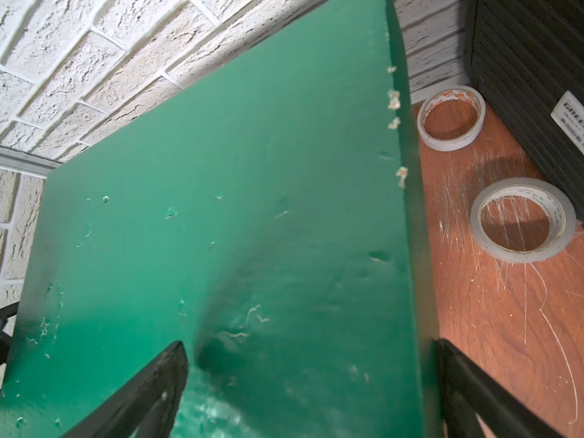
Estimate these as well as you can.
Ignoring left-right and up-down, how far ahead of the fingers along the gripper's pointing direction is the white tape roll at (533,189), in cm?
21.7 cm

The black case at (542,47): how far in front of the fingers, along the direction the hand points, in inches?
7.2 in

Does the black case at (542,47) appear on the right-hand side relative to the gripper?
yes

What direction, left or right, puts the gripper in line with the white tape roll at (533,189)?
right

